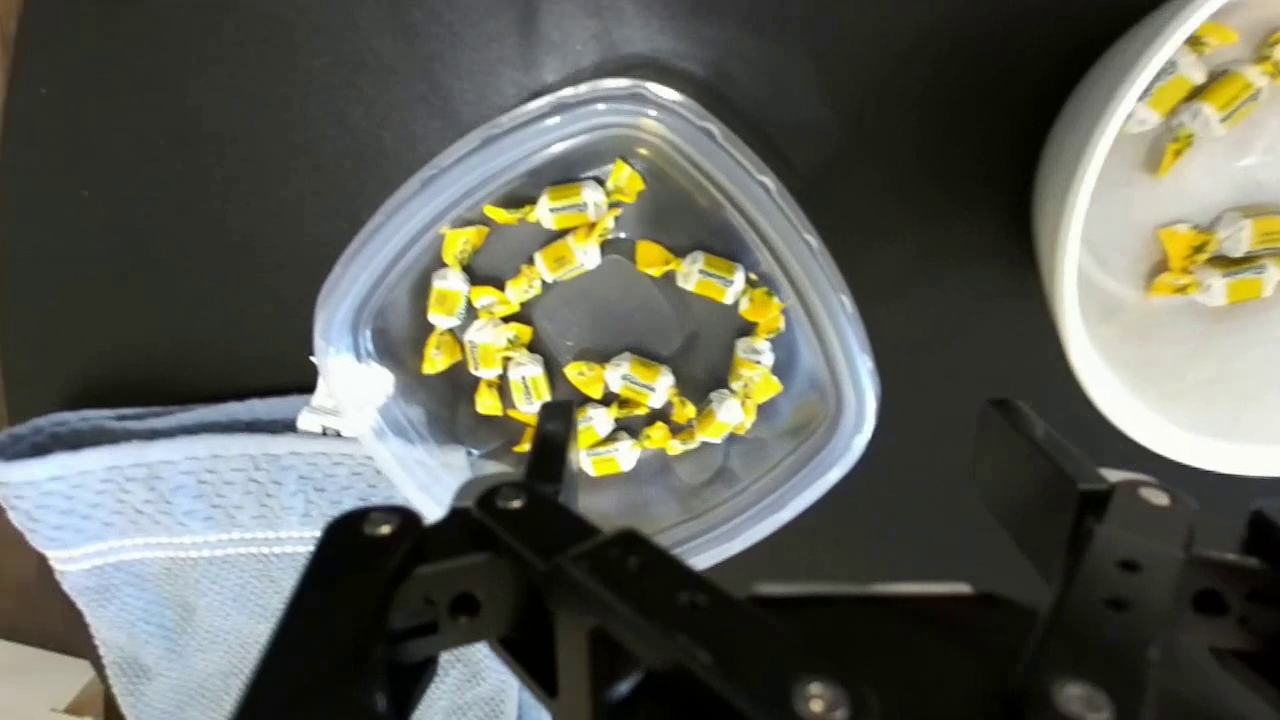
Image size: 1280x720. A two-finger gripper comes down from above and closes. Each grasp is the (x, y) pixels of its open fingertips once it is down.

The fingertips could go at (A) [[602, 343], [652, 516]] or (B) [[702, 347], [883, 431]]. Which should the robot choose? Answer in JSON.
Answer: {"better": "B", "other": "off_balance"}

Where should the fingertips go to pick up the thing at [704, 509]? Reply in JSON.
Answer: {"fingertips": [[593, 511], [668, 349]]}

